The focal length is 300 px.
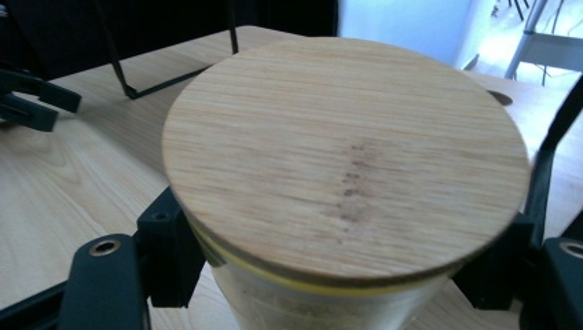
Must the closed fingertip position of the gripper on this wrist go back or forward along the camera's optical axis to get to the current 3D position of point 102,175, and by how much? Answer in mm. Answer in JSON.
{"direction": "forward", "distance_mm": 167}

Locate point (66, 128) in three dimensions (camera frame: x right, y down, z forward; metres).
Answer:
(-0.262, -0.042, 0.347)

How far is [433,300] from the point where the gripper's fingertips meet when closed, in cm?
12.8

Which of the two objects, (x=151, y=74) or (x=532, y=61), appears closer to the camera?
(x=151, y=74)

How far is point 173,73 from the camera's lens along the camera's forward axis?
475 millimetres

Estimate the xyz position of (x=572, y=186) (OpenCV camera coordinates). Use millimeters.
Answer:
(243, 19, 256)

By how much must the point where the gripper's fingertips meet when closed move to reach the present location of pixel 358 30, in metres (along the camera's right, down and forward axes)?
(0.406, -0.829, 1.722)

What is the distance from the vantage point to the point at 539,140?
312mm

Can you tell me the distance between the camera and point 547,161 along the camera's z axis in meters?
0.280

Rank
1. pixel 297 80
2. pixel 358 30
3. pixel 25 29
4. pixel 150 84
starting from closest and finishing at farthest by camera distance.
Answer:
pixel 297 80 → pixel 150 84 → pixel 25 29 → pixel 358 30

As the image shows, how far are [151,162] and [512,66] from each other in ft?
6.078

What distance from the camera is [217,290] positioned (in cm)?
18.7

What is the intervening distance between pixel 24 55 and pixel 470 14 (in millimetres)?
1911

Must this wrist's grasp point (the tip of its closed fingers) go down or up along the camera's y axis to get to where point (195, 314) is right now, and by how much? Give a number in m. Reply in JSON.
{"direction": "down", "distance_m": 0.082}

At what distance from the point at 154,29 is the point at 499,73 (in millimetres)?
2172

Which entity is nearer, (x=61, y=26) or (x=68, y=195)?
(x=68, y=195)

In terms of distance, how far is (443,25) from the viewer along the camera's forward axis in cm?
155.9

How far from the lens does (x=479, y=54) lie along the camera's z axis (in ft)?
7.446

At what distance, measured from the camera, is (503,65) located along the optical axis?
217.1 centimetres

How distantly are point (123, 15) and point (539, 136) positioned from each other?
1363mm

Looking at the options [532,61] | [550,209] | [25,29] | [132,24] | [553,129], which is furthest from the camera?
[532,61]

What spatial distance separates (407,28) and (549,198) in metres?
1.682

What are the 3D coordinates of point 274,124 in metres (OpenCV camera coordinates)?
(-0.003, -0.007, 0.049)

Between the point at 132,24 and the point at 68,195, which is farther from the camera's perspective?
the point at 132,24

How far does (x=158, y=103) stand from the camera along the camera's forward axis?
1.292 feet

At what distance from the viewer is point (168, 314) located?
17.6 cm

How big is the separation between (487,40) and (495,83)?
9.149 ft
